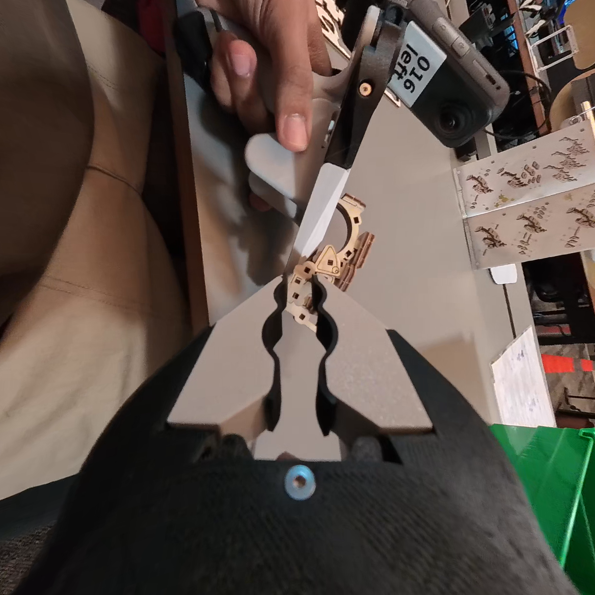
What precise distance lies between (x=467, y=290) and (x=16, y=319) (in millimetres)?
489

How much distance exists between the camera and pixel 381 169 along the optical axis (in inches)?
12.05

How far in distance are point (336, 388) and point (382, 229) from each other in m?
0.251

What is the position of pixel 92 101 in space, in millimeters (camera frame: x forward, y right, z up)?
(177, -134, 128)

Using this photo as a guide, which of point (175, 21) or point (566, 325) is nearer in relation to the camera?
point (175, 21)

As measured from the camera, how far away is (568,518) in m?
0.191

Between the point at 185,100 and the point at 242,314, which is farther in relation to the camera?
the point at 185,100

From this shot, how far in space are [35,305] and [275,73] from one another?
7.44 inches

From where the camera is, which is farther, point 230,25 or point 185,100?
point 185,100

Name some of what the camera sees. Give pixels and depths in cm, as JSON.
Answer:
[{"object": "green bin", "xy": [548, 489], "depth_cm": 22.5}, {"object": "flat wooden strip", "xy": [301, 298], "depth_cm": 15.3}]

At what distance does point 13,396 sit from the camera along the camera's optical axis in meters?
0.157

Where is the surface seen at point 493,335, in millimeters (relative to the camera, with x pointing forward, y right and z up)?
(440, 331, -65)

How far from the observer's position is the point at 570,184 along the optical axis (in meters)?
0.368

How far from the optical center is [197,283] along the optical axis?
167 mm

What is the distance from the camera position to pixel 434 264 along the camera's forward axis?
34.9 centimetres

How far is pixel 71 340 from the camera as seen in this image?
0.567 feet

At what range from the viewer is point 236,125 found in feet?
0.635

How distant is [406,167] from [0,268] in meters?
0.388
